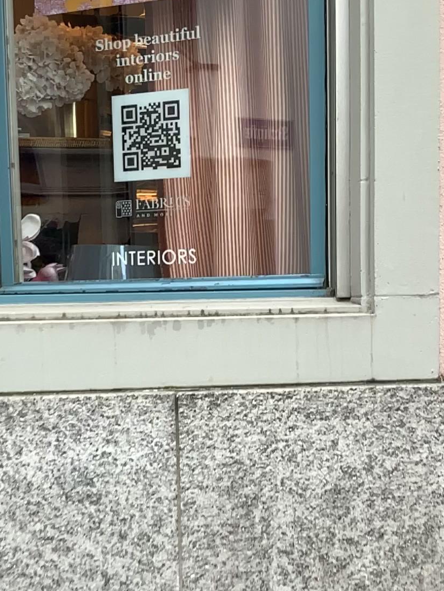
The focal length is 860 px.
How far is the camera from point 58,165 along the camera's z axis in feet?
8.14

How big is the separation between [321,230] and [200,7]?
79 centimetres

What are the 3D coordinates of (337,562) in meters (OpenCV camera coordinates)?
(0.24, 0.54, 1.73)

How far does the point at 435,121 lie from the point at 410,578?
940 mm

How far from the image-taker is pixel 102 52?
226 centimetres

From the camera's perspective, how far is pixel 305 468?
5.67ft

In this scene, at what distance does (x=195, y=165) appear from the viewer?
88.4 inches

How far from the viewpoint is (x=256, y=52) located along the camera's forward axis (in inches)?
89.3

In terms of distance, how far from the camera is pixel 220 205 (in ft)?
7.19

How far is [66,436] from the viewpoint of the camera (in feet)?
5.53

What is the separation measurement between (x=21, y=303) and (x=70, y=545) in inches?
19.5

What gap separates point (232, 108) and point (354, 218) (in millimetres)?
590

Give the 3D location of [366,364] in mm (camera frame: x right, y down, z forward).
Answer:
(296, 140, 1765)

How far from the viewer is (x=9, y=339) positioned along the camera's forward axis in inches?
67.0

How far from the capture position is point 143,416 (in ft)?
5.60

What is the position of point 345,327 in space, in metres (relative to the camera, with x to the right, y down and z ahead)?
(0.25, 0.07, 1.77)
